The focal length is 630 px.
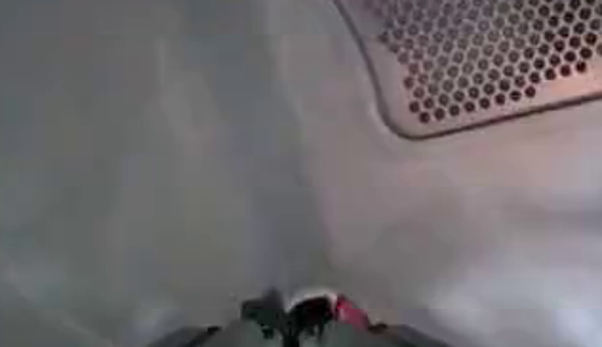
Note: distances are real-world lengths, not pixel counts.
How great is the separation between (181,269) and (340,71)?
182 millimetres

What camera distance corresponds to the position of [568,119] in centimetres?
42.3

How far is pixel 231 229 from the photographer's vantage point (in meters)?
0.45

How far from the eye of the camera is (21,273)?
0.46 metres

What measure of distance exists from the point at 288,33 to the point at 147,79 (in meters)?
0.10

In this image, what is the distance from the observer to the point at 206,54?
419 millimetres

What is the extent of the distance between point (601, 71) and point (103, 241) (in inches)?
14.05

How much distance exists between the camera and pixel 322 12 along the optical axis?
413mm

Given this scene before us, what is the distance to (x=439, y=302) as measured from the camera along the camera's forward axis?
0.46 m

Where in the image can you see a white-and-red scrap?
(351,313)

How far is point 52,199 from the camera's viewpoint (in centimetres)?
44.5

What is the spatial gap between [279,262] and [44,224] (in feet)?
0.57

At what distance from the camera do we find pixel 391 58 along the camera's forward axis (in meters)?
0.42

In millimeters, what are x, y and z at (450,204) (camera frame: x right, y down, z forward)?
(100, 20, 440)

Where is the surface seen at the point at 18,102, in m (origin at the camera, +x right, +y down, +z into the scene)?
(-0.200, -0.050, 0.426)
